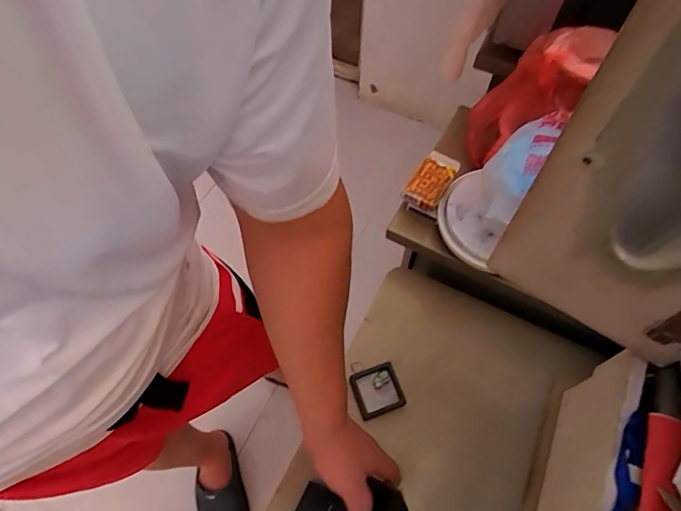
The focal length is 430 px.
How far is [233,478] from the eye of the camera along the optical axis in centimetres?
112.3

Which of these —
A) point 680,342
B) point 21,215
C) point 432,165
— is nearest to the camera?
point 21,215

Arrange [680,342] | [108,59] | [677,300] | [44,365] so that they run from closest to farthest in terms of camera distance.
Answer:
1. [108,59]
2. [44,365]
3. [677,300]
4. [680,342]

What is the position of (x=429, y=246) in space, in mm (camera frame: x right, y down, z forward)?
(145, -14, 695)

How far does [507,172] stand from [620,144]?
13.0 centimetres

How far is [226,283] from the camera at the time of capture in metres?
0.579

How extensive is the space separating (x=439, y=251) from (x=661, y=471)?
389 millimetres

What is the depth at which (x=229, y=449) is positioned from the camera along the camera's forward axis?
3.839ft

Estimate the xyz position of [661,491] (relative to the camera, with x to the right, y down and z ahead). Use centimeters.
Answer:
(30.2, 22.2, 39.4)

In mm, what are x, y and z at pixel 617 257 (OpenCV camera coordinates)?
(256, 2, 388)

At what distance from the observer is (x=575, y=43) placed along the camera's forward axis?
573 millimetres

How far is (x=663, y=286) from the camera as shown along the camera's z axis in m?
0.376

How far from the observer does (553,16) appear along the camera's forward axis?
62.1 cm

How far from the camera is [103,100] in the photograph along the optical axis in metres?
0.162

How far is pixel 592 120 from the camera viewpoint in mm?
304

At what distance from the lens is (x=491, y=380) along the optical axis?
68.8cm

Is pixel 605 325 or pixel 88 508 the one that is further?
pixel 88 508

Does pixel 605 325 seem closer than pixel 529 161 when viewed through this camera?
Yes

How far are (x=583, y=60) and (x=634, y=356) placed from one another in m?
0.375

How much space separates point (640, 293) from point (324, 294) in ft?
0.977

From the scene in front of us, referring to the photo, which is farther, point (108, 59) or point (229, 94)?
point (229, 94)

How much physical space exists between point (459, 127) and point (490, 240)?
26.4cm

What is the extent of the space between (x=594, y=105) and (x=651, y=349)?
0.301m
